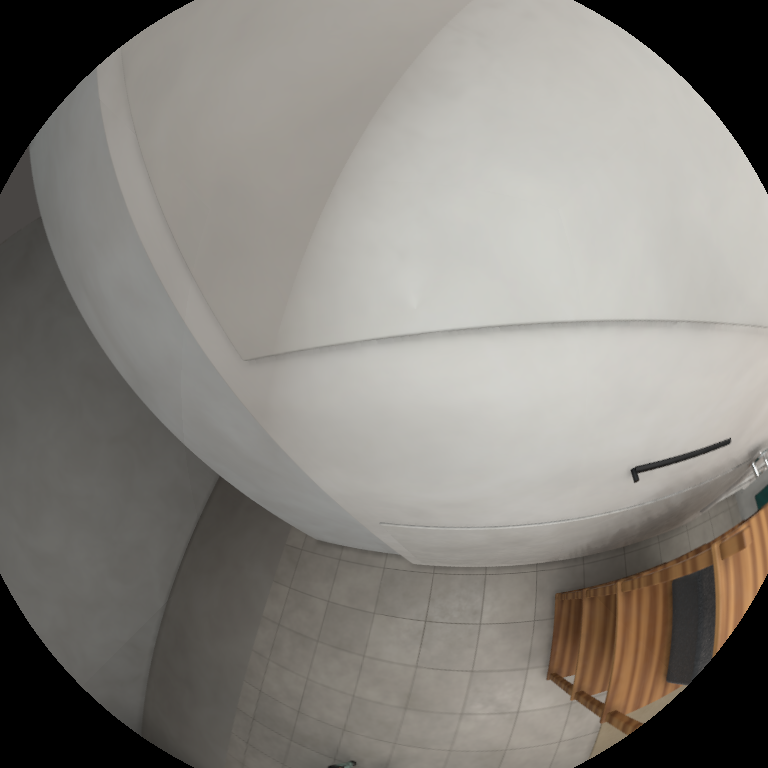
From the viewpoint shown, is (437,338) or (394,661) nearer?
(437,338)

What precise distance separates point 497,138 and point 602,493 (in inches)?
22.99

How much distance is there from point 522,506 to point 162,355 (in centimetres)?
79.9

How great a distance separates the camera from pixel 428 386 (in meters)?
0.25

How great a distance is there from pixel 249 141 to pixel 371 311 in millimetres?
166

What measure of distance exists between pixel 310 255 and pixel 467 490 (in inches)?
15.93

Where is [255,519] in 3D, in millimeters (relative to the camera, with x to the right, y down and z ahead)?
(-1044, 1101, 1718)

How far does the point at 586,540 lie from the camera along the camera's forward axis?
0.61m

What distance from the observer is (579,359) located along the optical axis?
18.6 cm

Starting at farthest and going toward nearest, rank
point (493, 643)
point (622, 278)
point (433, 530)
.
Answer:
1. point (493, 643)
2. point (433, 530)
3. point (622, 278)

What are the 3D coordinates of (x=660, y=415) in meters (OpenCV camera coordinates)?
(0.367, 0.042, 0.198)

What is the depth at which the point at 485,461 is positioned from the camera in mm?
322

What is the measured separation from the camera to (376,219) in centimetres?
14.3

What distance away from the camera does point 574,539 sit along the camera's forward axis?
1.929ft

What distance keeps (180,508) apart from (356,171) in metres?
2.70

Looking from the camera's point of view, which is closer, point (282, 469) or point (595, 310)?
point (595, 310)

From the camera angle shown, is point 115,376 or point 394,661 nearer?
point 394,661

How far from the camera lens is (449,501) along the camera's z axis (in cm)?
43.9

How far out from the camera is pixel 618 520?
454mm

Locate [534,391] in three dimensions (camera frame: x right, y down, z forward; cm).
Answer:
(14.7, 0.7, 22.3)

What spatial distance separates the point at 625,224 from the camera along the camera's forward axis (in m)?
0.10

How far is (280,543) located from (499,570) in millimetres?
1474

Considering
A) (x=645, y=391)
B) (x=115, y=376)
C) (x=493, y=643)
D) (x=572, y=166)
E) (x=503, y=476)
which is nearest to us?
(x=572, y=166)
